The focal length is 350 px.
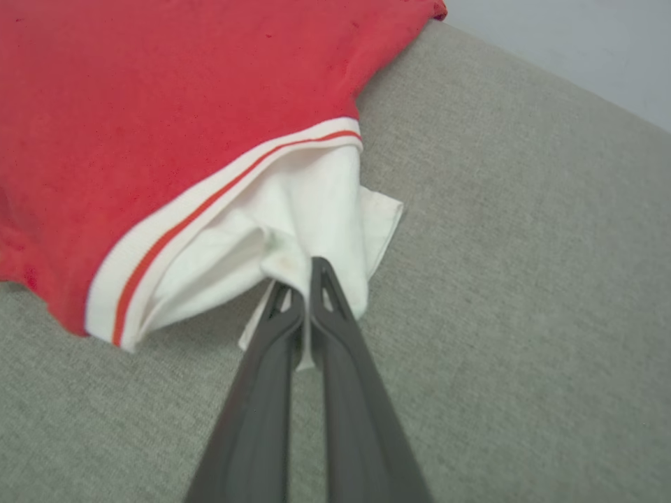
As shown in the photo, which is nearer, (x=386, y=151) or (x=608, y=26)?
(x=386, y=151)

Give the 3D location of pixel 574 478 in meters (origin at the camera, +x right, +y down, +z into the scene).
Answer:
(0.102, 0.097, 0.149)

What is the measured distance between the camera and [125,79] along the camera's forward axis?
183mm

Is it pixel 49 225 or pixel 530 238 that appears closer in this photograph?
pixel 49 225

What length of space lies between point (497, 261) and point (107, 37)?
10.61 inches

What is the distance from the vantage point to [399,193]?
0.19 meters

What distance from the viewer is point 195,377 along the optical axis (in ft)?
0.44

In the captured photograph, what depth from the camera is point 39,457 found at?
11.5cm

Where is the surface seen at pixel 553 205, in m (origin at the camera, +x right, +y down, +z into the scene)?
(0.132, -0.028, 0.217)

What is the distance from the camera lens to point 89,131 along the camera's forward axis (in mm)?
159

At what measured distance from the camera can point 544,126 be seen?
257 mm

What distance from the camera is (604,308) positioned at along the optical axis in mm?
191

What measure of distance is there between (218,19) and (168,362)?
9.06 inches

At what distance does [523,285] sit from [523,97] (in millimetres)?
167

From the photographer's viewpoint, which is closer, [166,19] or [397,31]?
[166,19]

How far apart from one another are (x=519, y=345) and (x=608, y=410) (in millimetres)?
50

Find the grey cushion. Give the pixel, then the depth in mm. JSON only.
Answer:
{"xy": [556, 279], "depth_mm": 192}

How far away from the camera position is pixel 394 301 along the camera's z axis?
0.16 meters
